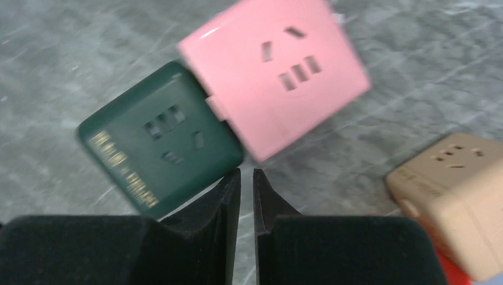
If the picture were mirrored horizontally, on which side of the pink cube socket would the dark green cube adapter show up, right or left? Right.
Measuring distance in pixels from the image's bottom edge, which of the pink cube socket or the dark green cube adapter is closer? The dark green cube adapter.
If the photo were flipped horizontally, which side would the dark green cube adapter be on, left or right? Right.
